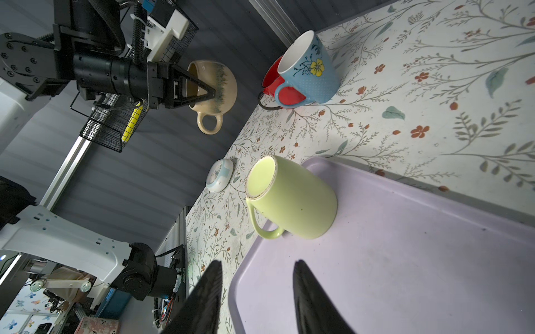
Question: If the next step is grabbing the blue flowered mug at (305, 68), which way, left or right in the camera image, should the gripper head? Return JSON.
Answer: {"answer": "right"}

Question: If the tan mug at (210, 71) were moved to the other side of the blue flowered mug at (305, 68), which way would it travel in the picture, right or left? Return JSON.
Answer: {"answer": "right"}

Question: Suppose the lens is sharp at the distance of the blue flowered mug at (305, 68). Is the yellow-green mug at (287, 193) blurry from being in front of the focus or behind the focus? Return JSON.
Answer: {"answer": "in front of the focus"}

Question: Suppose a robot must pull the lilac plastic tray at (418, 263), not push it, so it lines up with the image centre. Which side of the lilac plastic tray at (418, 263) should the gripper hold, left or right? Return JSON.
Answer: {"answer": "left"}

